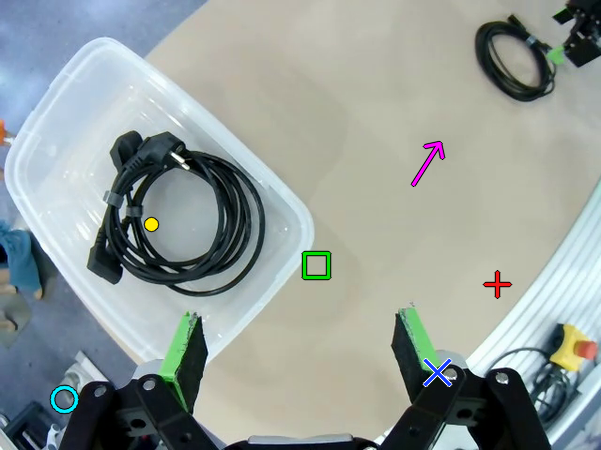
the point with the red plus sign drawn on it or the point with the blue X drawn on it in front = the point with the blue X drawn on it
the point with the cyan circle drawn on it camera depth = 1321 millimeters
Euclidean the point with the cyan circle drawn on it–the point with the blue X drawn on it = 1956 millimeters
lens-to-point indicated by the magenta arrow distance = 392 millimeters
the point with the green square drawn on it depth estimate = 399 millimeters
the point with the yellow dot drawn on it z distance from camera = 390 millimeters
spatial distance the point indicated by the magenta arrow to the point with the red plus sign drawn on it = 201 millimeters
